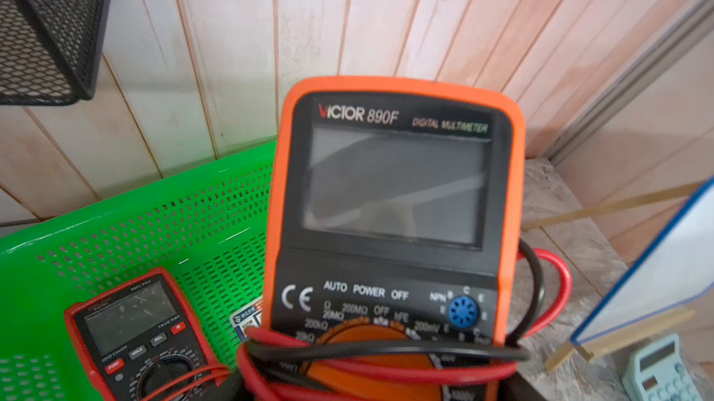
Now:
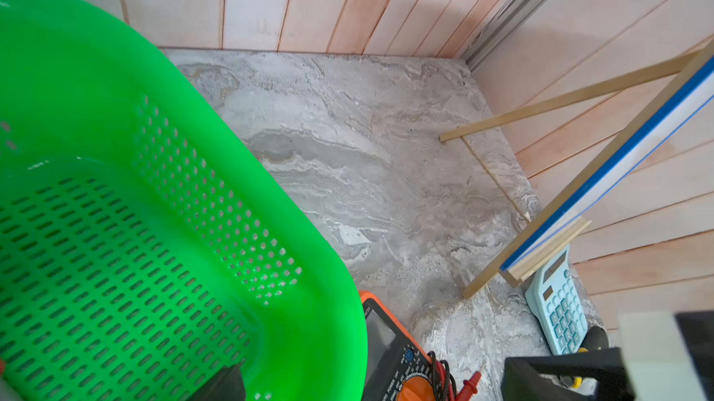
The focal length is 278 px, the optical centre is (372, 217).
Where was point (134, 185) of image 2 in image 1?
hidden
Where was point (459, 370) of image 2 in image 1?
out of view
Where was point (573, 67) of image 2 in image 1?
[661, 161]
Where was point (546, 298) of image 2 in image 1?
[646, 388]
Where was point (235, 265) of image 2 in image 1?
hidden
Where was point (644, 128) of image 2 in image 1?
[658, 241]
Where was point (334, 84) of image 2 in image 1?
hidden
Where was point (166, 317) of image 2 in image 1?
hidden
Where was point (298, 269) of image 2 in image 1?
hidden
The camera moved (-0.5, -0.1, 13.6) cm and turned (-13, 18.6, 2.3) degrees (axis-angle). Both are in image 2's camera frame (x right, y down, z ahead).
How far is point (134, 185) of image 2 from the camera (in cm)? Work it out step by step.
Match in image 1: hidden, so can't triangulate
Depth: about 19.9 cm
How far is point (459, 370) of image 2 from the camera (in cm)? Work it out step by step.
Match in image 1: out of view, so can't triangulate
Depth: about 30.5 cm
